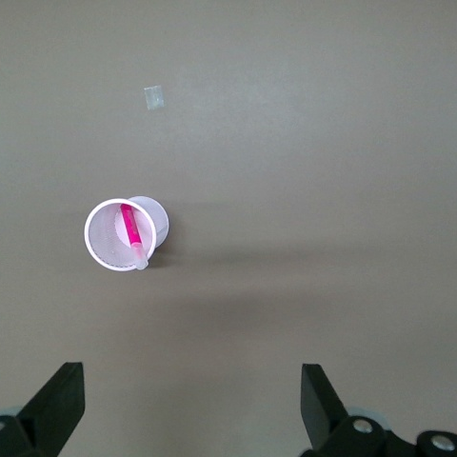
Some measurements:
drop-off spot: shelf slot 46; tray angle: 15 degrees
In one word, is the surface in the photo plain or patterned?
Plain

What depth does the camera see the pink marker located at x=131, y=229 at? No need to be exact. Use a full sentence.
The pink marker located at x=131, y=229 has a depth from the camera of 0.48 meters.

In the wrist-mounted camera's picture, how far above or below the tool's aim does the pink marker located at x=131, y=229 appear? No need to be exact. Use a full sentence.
In the tool frame, the pink marker located at x=131, y=229's up/down displacement from the approach line is 0.04 meters up.

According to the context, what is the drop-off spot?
Shelf slot 46

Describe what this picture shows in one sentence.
A white cup with a pink marker-like object in it sits on a plain greyish surface, with two dark gripper fingers at the bottom edge and a small pale square further up.

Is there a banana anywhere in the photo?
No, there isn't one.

